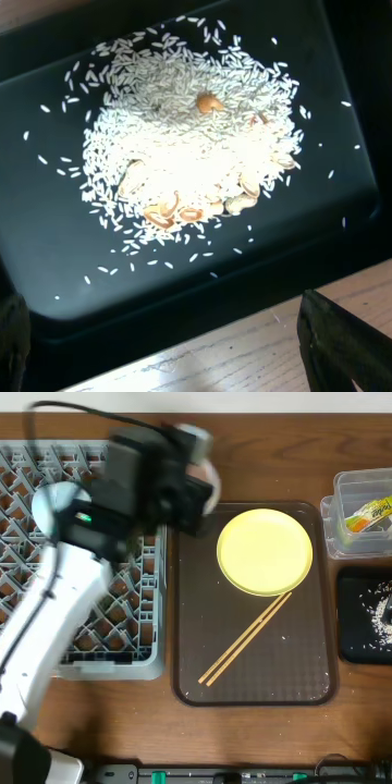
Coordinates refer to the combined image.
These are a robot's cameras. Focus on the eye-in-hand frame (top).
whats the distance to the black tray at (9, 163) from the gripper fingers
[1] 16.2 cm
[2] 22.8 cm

1

